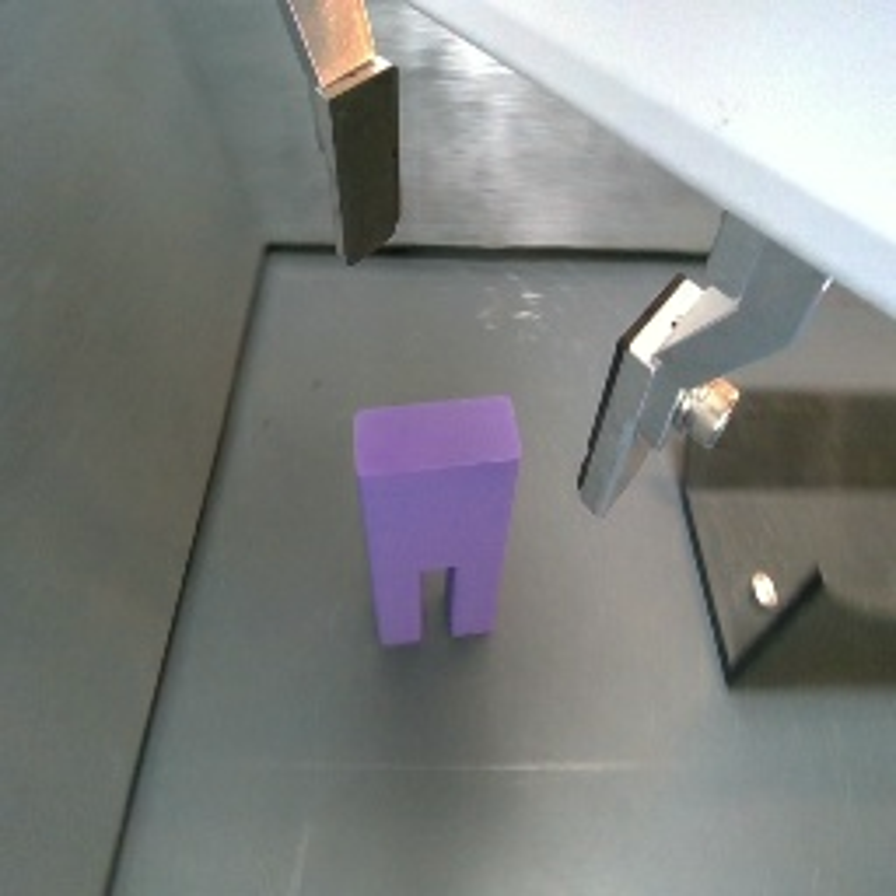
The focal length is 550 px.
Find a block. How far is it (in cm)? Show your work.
Pixel: (435, 484)
Edges: (365, 528), (508, 513)
Apparent size = sqrt((508 - 365)**2 + (528 - 513)**2) = 144 px
Actual size ~ 5.0 cm
Distance = focal length * actual size / apparent size = 550 * 5.0 / 144 = 19.1 cm
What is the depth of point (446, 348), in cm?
33.8
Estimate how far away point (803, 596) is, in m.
0.194
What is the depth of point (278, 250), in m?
0.375
